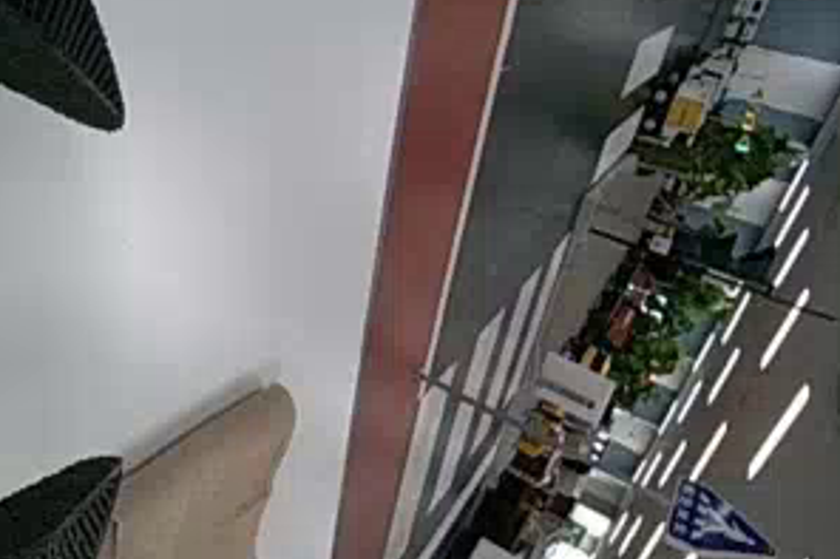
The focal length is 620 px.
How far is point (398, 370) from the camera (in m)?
3.465
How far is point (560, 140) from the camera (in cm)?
471.3
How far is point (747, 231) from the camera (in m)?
13.309
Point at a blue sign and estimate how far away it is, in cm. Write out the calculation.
Position in the image: (710, 532)
Endpoints: (671, 512), (761, 535)
Span in the image = √((761 − 671)² + (535 − 512)²) = 93 px
Actual span ≈ 43.4 cm
Depth = focal length × actual span ÷ span in the image = 620 × 43.4 ÷ 93 = 289.3 cm
